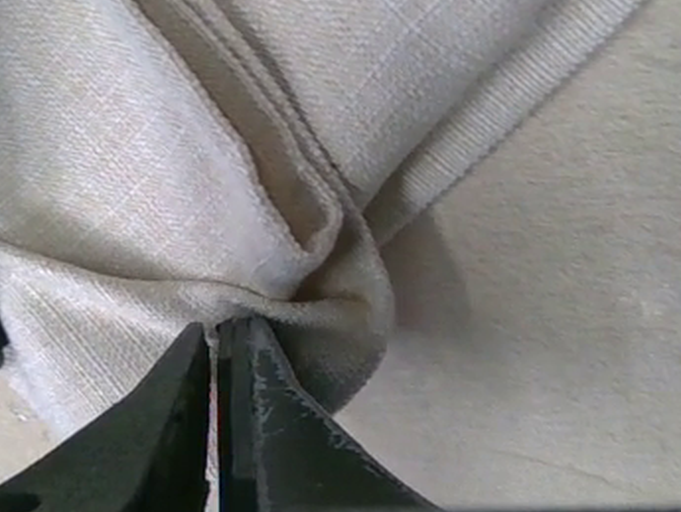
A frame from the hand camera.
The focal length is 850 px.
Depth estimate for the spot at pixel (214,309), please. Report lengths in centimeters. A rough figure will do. 14 centimeters.
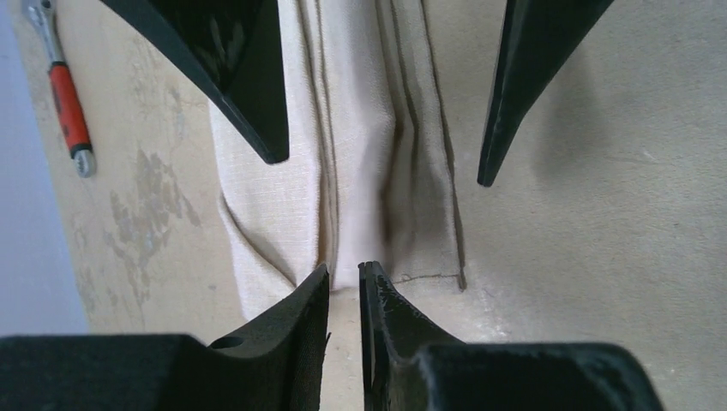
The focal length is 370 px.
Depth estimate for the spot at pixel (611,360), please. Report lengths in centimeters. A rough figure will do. 3 centimeters.
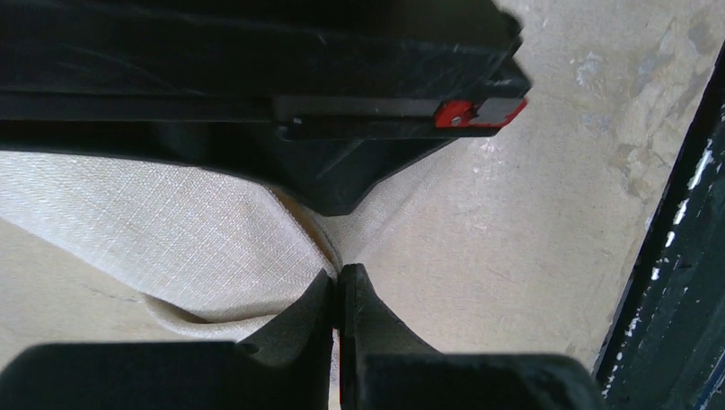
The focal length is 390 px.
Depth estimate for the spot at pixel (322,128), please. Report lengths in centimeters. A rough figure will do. 6 centimeters.
